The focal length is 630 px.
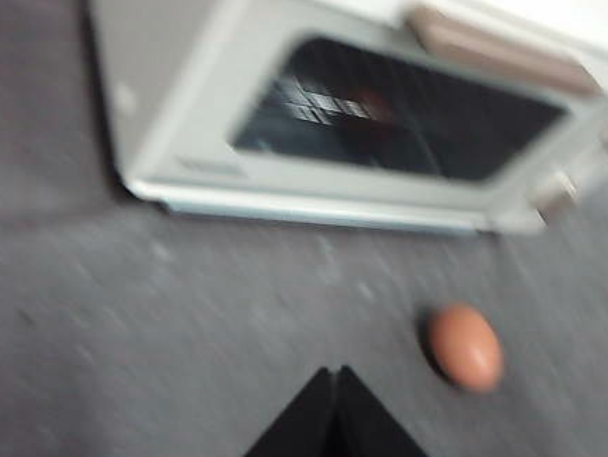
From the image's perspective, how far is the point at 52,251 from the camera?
0.343 metres

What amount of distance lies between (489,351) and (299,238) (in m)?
0.151

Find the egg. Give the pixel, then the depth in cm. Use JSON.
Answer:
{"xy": [464, 347], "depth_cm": 41.9}

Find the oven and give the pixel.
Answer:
(381,92)

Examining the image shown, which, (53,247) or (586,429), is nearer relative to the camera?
(53,247)

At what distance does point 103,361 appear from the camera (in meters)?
0.321

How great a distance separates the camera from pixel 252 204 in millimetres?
397

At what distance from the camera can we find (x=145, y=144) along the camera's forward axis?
33.5cm

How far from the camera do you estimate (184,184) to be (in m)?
0.369

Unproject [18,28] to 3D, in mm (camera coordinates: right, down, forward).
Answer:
(-188, -132, 430)

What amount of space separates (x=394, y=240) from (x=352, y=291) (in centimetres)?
7.8

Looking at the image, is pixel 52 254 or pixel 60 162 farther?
pixel 60 162

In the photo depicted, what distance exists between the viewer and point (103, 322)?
33.3cm

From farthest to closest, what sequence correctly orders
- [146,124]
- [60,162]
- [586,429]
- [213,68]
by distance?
[586,429]
[60,162]
[146,124]
[213,68]

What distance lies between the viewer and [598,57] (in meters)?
0.370

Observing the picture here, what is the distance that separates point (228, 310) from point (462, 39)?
199mm

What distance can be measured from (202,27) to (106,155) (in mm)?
149

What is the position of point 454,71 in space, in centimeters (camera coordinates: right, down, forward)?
(8.4, -8.7, 34.9)

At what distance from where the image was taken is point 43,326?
12.44 inches
